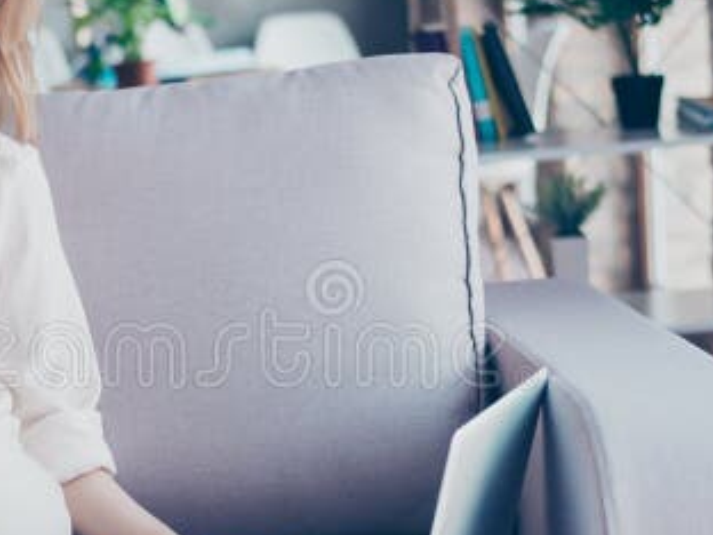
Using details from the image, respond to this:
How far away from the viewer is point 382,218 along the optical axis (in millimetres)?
2320

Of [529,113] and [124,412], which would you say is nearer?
[124,412]

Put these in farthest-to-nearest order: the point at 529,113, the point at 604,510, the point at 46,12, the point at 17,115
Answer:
the point at 46,12 → the point at 529,113 → the point at 17,115 → the point at 604,510

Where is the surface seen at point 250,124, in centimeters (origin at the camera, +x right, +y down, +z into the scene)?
(-12, -16, 234)

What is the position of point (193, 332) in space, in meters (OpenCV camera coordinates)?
(-0.18, 0.07, 2.26)

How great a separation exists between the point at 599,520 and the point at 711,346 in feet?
8.85

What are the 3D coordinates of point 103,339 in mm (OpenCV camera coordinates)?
(-273, 78, 2258)

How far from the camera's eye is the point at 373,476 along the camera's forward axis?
2.27m

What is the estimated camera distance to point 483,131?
3.81 metres

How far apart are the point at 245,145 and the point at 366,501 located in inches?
16.3

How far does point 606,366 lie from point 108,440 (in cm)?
54

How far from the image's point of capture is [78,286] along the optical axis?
7.44 feet

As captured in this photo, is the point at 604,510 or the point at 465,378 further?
the point at 465,378

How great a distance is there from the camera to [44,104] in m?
2.36

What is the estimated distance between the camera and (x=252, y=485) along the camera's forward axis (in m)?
2.25

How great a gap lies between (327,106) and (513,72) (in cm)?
149

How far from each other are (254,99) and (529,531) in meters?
0.58

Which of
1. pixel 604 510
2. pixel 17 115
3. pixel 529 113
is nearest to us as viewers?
pixel 604 510

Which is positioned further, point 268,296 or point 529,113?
point 529,113

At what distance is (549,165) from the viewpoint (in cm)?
411

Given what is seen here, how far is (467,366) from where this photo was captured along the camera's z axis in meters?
2.31

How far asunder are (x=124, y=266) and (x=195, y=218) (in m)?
0.09

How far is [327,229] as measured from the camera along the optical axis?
7.54ft
